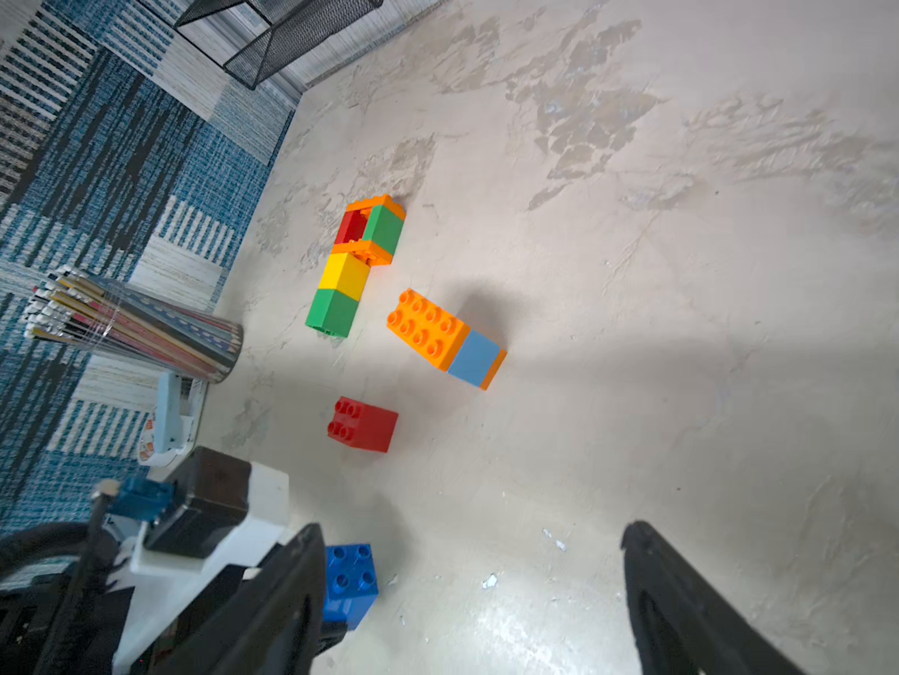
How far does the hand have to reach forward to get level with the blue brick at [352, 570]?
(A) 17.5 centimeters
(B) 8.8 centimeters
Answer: (B) 8.8 centimeters
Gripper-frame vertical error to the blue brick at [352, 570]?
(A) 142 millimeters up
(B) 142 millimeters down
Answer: (B) 142 millimeters down
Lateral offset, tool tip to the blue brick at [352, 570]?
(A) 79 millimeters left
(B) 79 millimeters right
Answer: (A) 79 millimeters left
